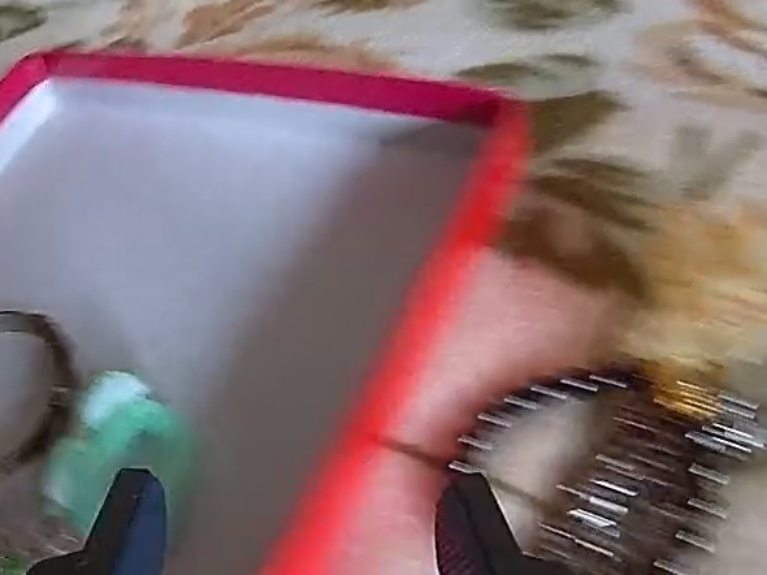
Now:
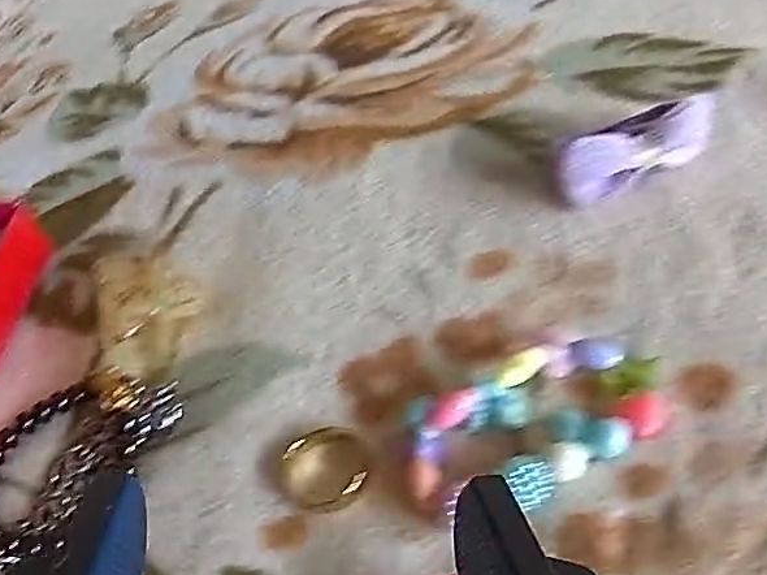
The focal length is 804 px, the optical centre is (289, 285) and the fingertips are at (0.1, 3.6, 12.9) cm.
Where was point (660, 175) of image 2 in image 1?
out of view
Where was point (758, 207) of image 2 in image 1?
out of view
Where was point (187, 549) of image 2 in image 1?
out of view
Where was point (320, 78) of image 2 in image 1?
out of view
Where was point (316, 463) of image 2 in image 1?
out of view
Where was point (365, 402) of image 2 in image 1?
out of view
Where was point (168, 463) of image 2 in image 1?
[746, 498]
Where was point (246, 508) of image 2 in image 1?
out of view
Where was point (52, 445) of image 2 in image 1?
[560, 441]
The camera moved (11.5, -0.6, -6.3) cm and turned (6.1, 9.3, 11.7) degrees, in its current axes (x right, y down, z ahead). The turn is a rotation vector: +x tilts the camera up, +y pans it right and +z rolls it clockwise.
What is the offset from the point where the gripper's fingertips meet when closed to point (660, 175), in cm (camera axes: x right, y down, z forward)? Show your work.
In image 1: out of view, so can't triangulate
Depth: about 21.0 cm
Right of the camera: about 10.5 cm
Down from the camera: about -3.1 cm
Offset = (right, down, depth) - fingertips = (10.5, -3.1, 21.0) - (0.1, 3.6, 12.9) = (10.4, -6.7, 8.1) cm
Is that point where the fingertips would close? no
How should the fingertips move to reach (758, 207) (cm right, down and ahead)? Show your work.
In image 1: out of view, so can't triangulate
Depth: about 19.0 cm
Right of the camera: about 12.7 cm
Down from the camera: about -2.1 cm
Offset = (right, down, depth) - fingertips = (12.7, -2.1, 19.0) - (0.1, 3.6, 12.9) = (12.6, -5.7, 6.1) cm
Is that point where the fingertips would close? no
